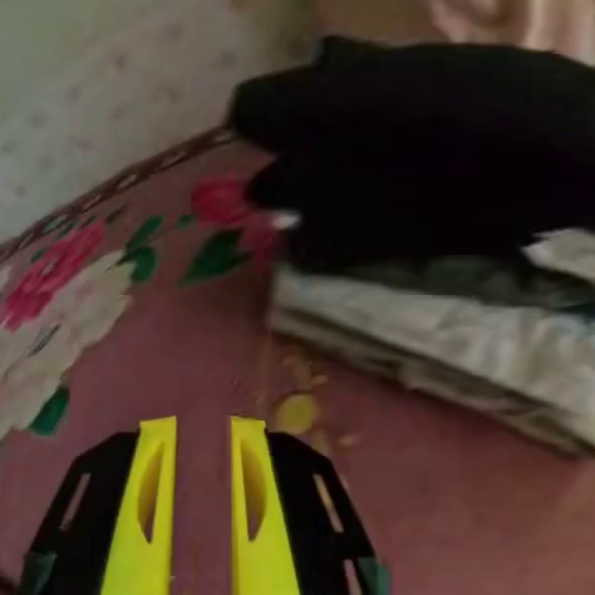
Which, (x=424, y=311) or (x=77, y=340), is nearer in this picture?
(x=424, y=311)

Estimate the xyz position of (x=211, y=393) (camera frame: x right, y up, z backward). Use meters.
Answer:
(-0.113, -0.124, -0.445)

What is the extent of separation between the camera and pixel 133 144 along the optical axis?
1719mm

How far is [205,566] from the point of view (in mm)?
264

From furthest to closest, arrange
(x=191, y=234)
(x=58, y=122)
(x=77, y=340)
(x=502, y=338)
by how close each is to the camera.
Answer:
(x=58, y=122) > (x=191, y=234) > (x=77, y=340) > (x=502, y=338)

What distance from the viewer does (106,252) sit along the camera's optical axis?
100.4cm

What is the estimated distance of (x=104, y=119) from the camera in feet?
5.299

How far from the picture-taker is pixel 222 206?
3.029ft

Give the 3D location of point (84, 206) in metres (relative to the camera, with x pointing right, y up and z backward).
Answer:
(-1.049, 0.550, -1.647)

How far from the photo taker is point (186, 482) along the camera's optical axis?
0.338 m

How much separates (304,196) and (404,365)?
0.186 metres

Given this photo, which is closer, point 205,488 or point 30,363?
point 205,488

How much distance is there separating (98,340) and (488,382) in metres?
0.671

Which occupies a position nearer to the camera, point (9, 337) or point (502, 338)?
point (502, 338)

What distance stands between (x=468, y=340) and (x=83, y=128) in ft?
6.754

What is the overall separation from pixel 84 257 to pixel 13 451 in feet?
2.459

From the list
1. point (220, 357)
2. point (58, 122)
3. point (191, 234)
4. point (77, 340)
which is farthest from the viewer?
point (58, 122)

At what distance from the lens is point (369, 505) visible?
0.287 metres

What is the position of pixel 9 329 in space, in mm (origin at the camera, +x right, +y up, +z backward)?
(-927, -35, -904)

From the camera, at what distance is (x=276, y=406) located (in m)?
0.402

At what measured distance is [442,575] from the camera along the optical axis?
225 millimetres

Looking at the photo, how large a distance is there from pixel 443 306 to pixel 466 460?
14.1cm

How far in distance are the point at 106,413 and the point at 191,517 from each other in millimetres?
259
